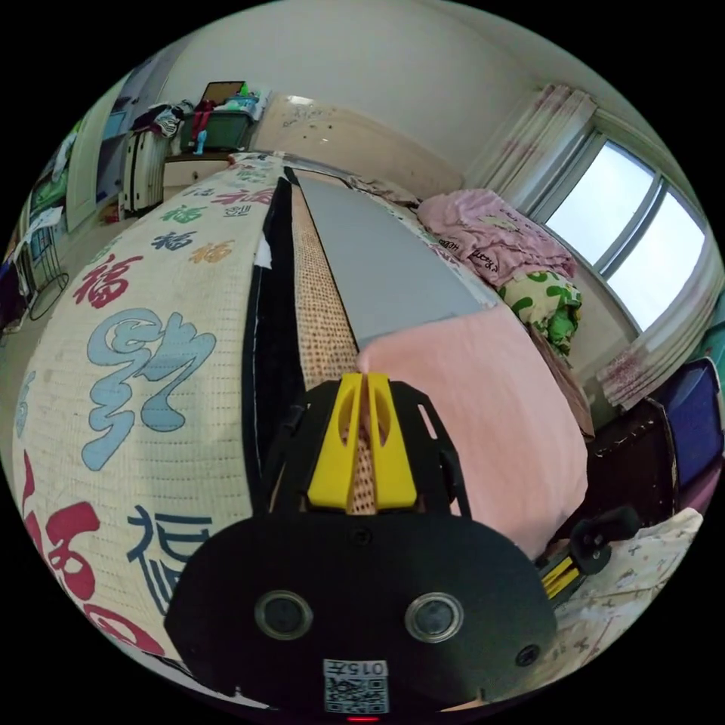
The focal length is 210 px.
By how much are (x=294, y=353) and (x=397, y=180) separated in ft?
10.15

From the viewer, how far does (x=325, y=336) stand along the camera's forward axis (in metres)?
0.30

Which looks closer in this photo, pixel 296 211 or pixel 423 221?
pixel 296 211

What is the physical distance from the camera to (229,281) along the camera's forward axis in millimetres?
279

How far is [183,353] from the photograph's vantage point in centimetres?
19.9

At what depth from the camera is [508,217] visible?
1238 millimetres

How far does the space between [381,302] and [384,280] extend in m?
0.10

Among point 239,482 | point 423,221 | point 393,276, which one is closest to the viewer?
point 239,482

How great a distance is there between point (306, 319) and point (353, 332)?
7.3cm

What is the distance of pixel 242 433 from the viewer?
0.603 ft

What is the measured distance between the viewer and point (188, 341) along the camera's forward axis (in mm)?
209

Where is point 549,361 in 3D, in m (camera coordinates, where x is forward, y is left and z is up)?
(0.793, -0.890, 0.044)

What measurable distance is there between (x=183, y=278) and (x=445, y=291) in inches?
24.81

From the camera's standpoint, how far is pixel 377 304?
37.5 cm

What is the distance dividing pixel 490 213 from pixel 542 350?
4.218ft

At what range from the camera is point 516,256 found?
3.514 feet

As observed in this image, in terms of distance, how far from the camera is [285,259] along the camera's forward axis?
36.1cm

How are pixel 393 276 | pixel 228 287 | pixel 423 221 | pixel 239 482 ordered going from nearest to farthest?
pixel 239 482, pixel 228 287, pixel 393 276, pixel 423 221

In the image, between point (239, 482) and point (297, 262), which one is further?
point (297, 262)

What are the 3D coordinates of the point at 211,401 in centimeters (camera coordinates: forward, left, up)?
(18.5, 15.8, -3.2)

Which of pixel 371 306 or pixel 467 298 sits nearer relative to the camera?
pixel 371 306

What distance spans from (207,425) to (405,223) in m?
1.48

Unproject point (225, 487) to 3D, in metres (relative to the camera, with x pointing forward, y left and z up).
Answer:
(0.149, 0.125, -0.104)
